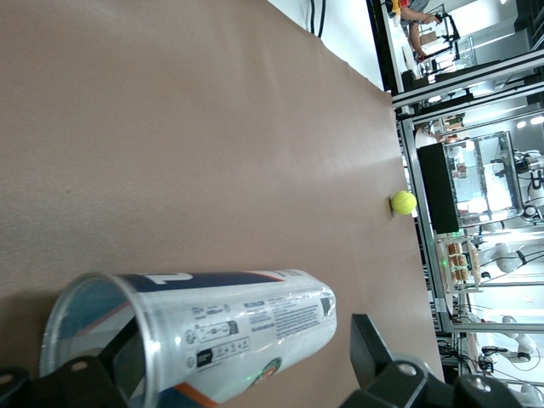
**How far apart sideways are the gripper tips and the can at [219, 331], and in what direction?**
0.6 in left.

